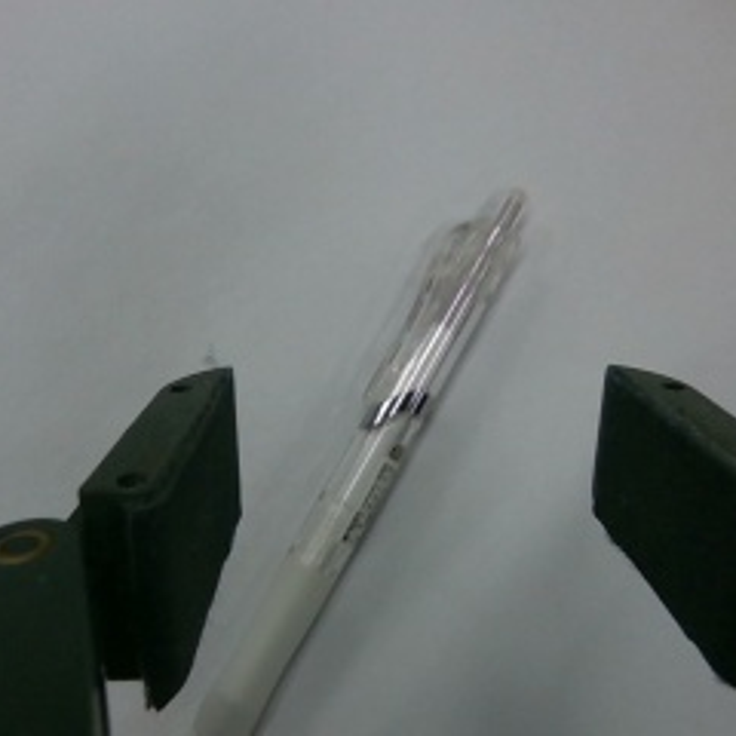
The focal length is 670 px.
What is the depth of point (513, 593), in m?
0.142
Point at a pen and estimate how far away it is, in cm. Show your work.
Location: (476, 256)
Edges: (344, 455), (393, 481)
Apparent size = √((393 - 344)² + (481 - 455)²) = 55 px
Real size ≈ 1.2 cm
Depth = focal length × real size / apparent size = 670 × 1.2 / 55 = 14.6 cm
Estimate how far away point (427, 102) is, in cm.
16.8
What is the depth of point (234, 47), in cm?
17.2
